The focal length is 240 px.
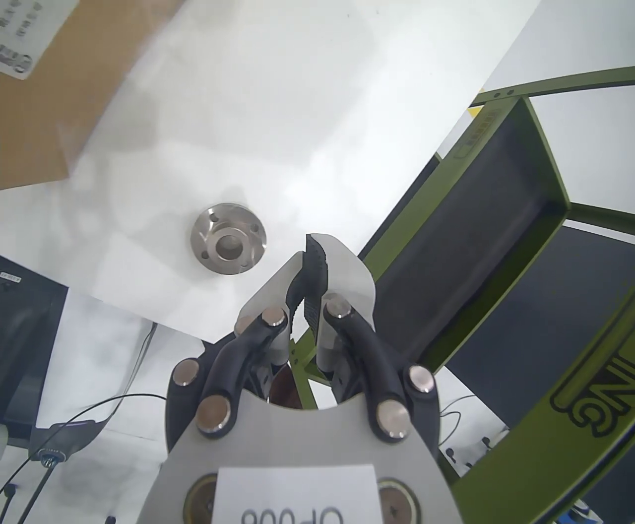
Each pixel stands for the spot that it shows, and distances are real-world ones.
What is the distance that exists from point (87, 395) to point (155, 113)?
64.5 cm

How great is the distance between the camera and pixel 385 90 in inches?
7.08

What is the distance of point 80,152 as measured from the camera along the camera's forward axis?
14.9cm

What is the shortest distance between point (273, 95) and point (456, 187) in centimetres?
43.1

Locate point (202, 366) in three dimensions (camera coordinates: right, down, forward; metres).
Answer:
(-0.032, 0.034, 0.074)

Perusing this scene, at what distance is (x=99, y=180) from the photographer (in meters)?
0.158

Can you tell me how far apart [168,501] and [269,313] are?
0.176 feet

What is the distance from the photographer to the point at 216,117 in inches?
6.34

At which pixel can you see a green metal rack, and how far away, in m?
[496,248], 0.551 m

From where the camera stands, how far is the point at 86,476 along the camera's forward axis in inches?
39.33

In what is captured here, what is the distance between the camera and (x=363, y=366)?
0.229 ft

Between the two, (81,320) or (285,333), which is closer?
(285,333)

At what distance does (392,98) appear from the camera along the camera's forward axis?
7.22 inches

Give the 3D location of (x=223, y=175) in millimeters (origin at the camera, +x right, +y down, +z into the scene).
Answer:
(-60, -60, 175)

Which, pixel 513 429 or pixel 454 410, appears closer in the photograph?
pixel 513 429

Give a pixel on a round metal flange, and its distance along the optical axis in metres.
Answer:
(228, 244), 0.178 metres

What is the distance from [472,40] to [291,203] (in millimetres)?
211

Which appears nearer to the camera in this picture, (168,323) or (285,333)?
(285,333)

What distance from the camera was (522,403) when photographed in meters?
0.627
